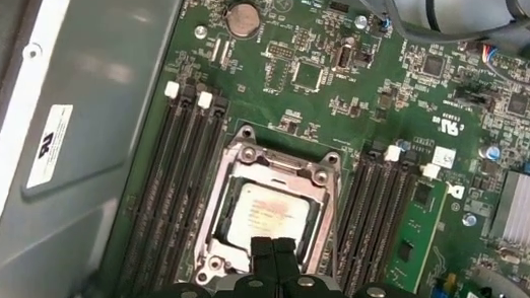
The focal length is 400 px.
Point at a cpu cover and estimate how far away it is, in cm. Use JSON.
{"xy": [277, 166], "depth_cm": 24.5}
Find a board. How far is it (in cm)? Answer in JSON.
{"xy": [333, 86], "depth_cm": 25.2}
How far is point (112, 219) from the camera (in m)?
0.252
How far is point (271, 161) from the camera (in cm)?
24.5
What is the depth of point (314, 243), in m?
0.248
